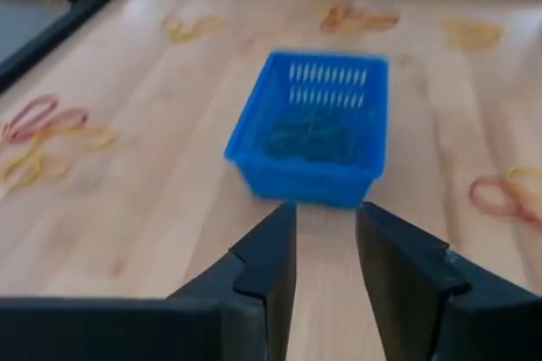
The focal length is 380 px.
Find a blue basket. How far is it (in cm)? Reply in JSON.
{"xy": [311, 127], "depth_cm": 35.4}
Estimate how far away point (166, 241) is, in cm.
28.7
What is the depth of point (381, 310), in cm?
8.6
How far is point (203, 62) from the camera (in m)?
0.472
